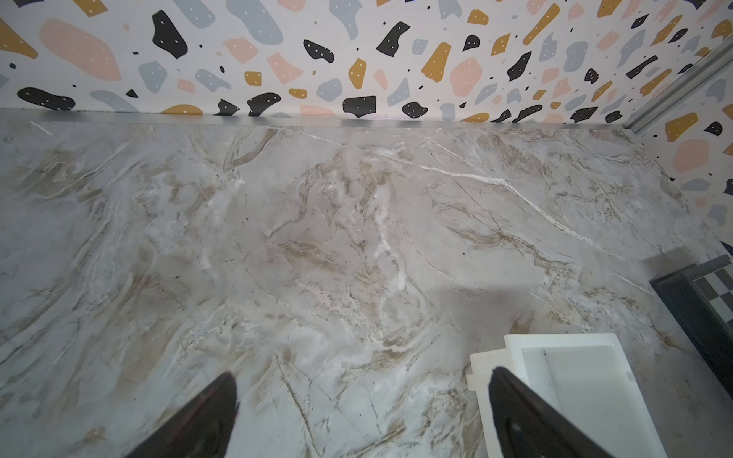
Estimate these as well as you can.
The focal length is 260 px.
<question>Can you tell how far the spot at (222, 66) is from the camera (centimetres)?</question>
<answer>31.9</answer>
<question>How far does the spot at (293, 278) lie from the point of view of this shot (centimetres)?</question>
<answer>27.5</answer>
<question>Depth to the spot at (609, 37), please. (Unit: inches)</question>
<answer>16.0</answer>
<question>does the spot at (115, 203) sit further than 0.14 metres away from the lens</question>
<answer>Yes</answer>
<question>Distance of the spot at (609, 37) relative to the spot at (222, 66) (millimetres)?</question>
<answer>582</answer>
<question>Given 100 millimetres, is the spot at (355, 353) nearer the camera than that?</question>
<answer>No</answer>
